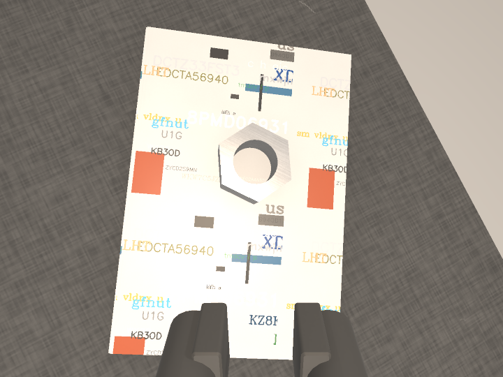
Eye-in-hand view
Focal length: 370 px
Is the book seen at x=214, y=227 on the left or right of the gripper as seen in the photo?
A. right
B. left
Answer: B
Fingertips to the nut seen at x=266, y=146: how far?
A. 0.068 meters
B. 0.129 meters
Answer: B
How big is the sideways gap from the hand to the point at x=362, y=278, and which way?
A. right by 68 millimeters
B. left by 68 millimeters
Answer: A
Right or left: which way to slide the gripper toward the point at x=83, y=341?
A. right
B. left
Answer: B
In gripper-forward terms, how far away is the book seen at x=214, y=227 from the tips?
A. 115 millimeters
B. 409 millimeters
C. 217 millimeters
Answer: A
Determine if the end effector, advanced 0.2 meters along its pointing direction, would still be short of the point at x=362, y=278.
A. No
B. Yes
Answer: A
